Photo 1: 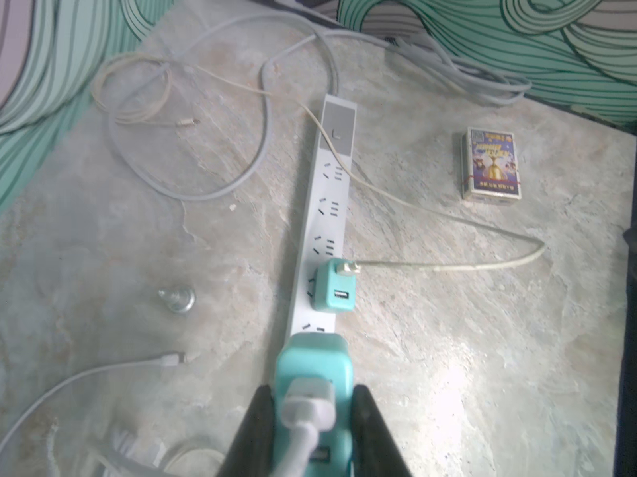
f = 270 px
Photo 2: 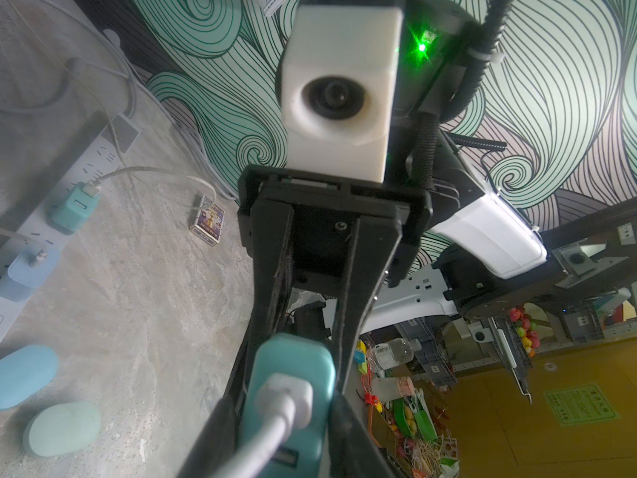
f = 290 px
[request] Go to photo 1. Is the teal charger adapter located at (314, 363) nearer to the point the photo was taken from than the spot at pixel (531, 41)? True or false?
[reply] true
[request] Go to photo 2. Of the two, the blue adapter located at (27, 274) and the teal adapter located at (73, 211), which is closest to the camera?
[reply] the blue adapter
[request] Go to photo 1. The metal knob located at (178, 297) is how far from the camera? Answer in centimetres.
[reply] roughly 26.6 centimetres
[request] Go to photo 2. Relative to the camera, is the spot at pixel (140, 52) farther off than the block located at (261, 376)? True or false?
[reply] true
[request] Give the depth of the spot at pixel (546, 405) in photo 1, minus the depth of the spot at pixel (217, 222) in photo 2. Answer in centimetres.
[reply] -28.1 centimetres
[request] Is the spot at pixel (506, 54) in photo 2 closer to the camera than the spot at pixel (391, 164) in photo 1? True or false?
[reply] false
